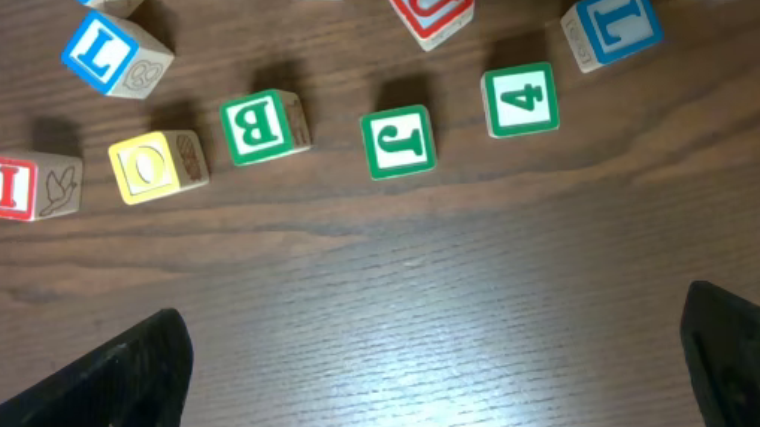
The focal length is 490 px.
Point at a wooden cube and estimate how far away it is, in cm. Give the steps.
Position in the image: (159, 160)
Endpoints: (150, 133), (167, 194)
Span in the image = √((167 − 150)² + (194 − 133)²) = 63 px
Actual span ≈ 3.0 cm
Depth = focal length × actual span ÷ span in the image = 490 × 3.0 ÷ 63 = 23.3 cm
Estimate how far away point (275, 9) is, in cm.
25.1
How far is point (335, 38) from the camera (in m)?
0.250
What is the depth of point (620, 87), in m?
0.242
